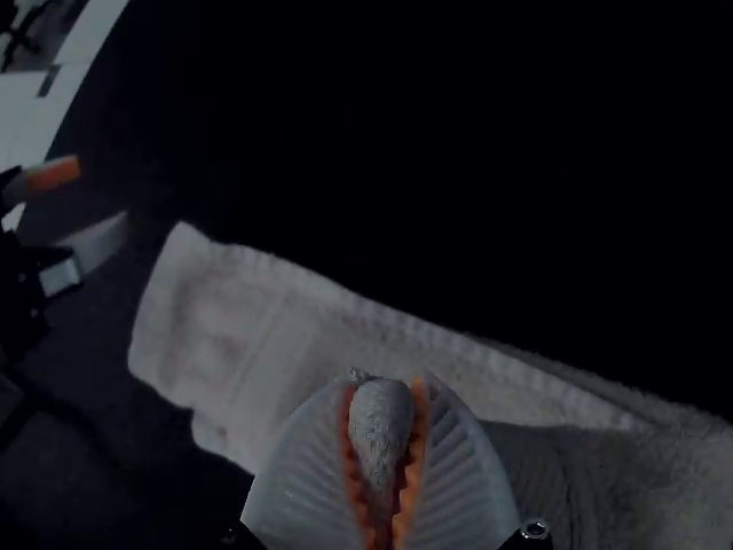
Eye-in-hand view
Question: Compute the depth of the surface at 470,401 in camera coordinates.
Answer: about 24.2 centimeters

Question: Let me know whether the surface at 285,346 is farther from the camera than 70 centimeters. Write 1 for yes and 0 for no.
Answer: 0

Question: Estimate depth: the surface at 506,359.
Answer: about 23.6 centimeters

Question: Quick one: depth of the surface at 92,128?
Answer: about 50.3 centimeters

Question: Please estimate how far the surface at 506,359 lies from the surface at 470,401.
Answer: about 2.2 centimeters

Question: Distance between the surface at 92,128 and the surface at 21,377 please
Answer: about 23.1 centimeters

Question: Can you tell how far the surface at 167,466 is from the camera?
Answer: about 33.2 centimeters

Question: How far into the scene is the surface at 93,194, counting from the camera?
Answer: about 46.2 centimeters

